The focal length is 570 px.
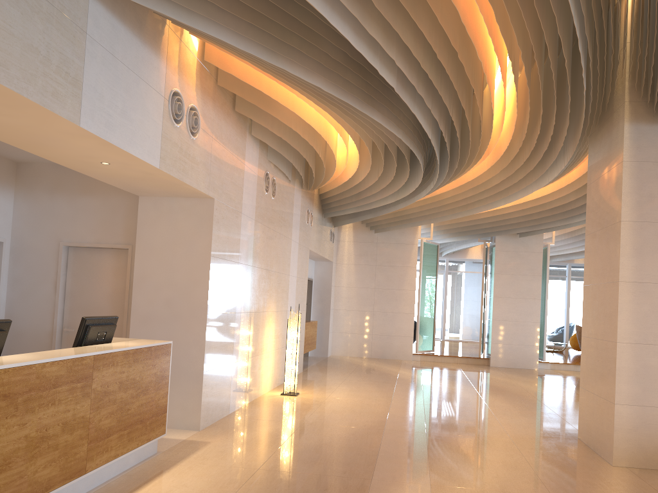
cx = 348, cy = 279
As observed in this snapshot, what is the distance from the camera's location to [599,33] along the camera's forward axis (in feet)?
15.7

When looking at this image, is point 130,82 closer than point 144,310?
Yes

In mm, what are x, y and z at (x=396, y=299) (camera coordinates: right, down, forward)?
(1344, 562, 15934)

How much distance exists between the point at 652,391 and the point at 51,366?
543cm

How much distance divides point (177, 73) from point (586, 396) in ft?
18.7

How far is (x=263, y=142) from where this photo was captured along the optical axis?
8278 millimetres

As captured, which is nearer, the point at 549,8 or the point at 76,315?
the point at 549,8

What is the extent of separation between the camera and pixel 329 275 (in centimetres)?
1560

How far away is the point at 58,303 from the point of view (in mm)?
6781

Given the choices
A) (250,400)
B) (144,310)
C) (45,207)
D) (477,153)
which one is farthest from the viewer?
(477,153)

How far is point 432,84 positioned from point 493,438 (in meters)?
4.09

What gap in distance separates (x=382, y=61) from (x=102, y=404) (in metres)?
3.62

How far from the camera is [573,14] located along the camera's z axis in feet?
12.5

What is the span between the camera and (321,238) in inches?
535

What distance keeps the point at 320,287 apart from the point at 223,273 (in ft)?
28.8

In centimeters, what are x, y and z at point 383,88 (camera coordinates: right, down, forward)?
(38, -204, 608)

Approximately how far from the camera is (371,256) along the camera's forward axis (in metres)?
16.1

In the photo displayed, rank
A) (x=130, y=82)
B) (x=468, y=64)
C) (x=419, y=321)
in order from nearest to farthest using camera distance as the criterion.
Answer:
(x=130, y=82), (x=468, y=64), (x=419, y=321)

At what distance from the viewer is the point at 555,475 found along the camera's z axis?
5312mm

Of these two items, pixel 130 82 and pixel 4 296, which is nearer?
pixel 130 82

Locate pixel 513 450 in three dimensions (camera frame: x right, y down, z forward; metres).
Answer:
(1.79, 1.86, 6.18)

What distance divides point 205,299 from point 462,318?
17.8 meters

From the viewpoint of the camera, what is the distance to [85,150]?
177 inches
